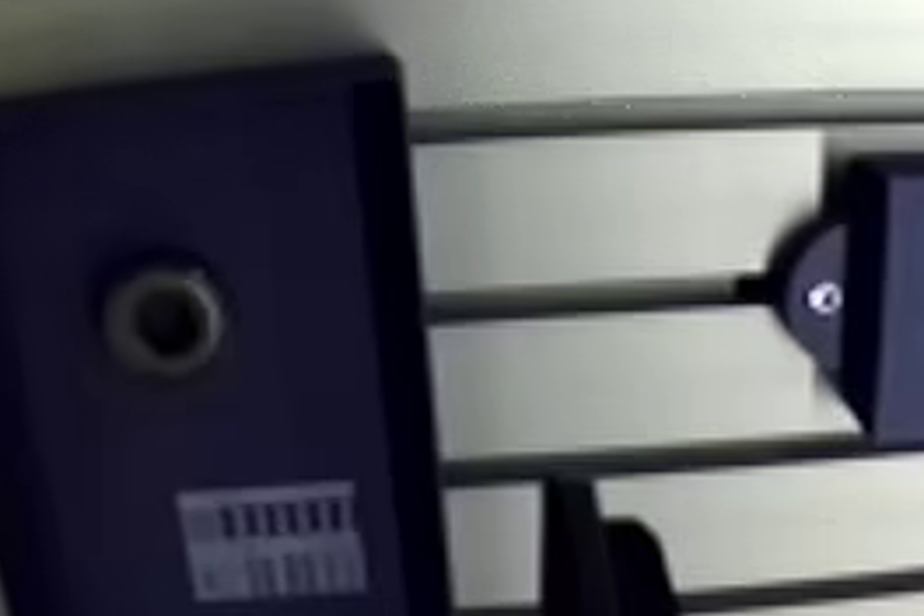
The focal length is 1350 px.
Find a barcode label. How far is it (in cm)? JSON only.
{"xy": [274, 533], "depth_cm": 37.8}
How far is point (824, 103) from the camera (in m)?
0.349
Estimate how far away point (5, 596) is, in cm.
35.4
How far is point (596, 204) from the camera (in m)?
0.353
